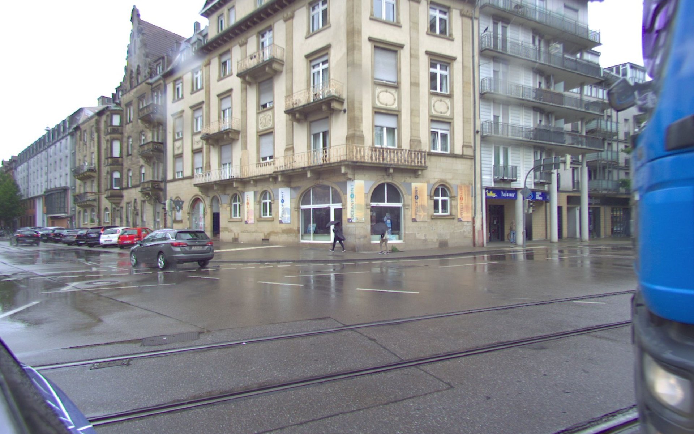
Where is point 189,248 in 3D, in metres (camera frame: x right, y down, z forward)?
(-5.25, 1.09, 12.42)

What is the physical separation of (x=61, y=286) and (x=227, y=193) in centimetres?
1813

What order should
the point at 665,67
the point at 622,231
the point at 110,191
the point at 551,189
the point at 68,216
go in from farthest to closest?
the point at 68,216
the point at 110,191
the point at 622,231
the point at 551,189
the point at 665,67

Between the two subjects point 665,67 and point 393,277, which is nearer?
point 665,67

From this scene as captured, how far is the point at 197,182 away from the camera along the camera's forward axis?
30556mm

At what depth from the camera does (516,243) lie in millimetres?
27366

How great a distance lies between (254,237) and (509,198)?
18.0 m

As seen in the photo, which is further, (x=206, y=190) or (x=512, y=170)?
(x=206, y=190)

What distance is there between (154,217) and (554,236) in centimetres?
3593

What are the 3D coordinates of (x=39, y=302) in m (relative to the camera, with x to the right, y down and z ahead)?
(-6.32, 1.77, 7.56)

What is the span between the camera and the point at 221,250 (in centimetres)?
1339

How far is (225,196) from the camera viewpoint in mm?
27593

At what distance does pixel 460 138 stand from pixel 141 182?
3308cm

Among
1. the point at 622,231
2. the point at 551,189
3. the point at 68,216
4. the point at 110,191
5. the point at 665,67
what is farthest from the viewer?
the point at 68,216

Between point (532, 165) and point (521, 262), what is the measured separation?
6.74 meters

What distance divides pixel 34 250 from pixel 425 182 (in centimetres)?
3498

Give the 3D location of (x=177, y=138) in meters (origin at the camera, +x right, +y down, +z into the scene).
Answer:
(-15.34, -7.00, 33.71)

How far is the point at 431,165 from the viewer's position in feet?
70.8

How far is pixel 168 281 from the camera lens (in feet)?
42.2

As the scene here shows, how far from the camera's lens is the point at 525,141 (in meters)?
24.8

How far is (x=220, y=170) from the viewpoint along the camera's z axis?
2844cm

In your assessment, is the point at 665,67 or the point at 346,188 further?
the point at 346,188

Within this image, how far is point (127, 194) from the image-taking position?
134 feet
